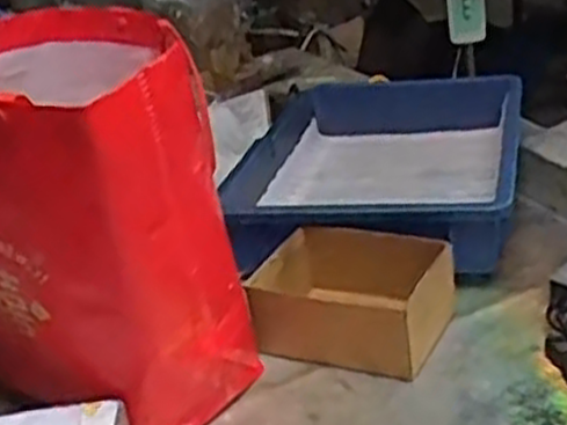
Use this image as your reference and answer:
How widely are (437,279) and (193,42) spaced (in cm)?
82.6

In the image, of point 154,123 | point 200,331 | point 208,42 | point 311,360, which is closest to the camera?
point 154,123

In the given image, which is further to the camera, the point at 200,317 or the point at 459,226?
the point at 459,226

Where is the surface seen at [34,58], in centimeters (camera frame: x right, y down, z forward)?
(-20.3, -12.6, 76.8)

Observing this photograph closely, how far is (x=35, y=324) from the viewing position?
685mm

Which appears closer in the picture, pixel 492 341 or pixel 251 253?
pixel 492 341

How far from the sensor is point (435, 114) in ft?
3.740

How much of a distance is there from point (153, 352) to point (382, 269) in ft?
0.777

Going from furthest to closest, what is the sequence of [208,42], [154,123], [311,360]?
[208,42] → [311,360] → [154,123]

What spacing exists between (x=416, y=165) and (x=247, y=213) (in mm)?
290

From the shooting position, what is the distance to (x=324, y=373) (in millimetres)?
767

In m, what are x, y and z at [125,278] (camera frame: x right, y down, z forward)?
(-0.107, 0.045, 0.641)

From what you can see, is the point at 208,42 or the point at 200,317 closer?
the point at 200,317

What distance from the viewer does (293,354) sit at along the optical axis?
0.785 m

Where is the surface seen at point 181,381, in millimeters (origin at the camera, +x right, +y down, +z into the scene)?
(-77, 128, 707)

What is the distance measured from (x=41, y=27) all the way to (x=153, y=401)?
12.66 inches

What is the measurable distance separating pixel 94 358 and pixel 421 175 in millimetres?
500

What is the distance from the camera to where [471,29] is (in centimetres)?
153.7

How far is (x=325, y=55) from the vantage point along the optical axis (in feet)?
5.274

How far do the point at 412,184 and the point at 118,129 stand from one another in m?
0.526

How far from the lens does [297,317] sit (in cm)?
76.4

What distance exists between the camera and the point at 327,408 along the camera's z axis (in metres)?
0.732

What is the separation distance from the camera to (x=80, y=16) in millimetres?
788
